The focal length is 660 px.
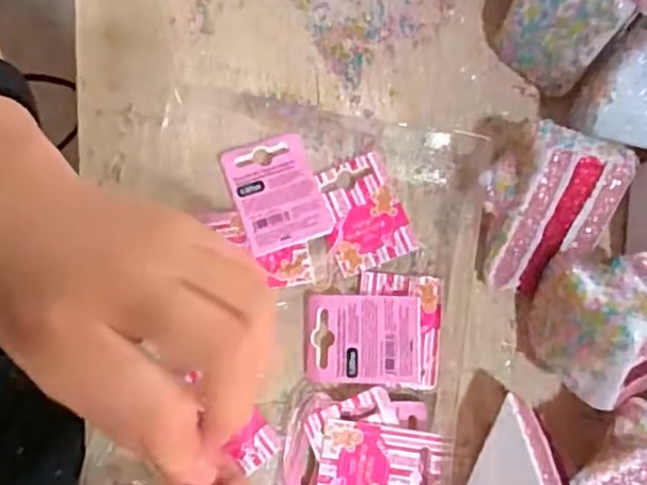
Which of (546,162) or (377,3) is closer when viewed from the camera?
(546,162)

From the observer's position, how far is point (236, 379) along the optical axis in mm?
190

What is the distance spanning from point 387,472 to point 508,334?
0.10 m

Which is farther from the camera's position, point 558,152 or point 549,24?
point 549,24

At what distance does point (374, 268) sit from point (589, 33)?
0.541ft

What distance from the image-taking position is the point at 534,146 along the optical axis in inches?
12.41

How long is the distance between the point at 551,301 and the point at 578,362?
0.03 metres

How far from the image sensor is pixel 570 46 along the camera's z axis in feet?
1.15

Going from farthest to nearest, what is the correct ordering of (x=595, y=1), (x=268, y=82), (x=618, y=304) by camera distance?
1. (x=268, y=82)
2. (x=595, y=1)
3. (x=618, y=304)

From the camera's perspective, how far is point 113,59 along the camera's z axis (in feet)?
1.22

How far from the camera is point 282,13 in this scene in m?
0.39

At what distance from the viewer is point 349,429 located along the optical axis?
32.0 cm

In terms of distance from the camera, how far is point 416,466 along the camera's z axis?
31.8cm

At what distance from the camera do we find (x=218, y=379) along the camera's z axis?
7.51 inches

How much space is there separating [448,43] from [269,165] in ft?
0.44

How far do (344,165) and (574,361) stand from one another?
154 millimetres

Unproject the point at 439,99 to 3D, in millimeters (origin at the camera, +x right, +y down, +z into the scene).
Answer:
(67, -83, 380)

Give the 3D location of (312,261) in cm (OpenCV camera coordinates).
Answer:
(-0.6, 1.0, 35.3)

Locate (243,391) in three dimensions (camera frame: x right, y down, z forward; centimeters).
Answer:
(-2.3, 4.4, 19.3)

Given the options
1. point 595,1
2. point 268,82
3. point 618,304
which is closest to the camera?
point 618,304

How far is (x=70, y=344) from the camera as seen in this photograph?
18.8 centimetres

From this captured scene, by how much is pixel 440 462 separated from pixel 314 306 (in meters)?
0.10

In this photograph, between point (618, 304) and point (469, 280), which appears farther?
point (469, 280)
